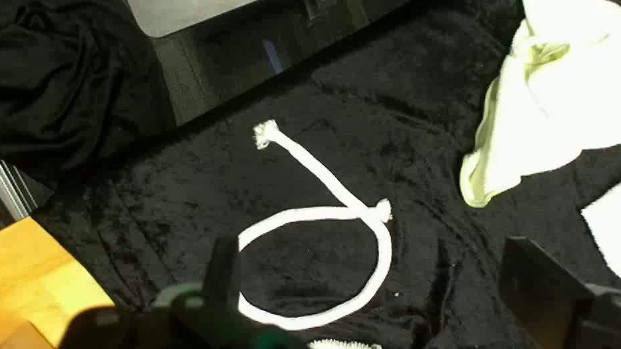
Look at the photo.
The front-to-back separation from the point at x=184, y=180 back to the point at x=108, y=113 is 34.1in.
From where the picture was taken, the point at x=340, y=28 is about 55.5in away.
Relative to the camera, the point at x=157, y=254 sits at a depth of 21.1in.
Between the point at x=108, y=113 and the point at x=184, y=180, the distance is 39.1in.
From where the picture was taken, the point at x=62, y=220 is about 20.5in away.
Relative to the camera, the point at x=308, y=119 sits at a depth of 20.5in.
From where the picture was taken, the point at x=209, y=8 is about 19.8in away.
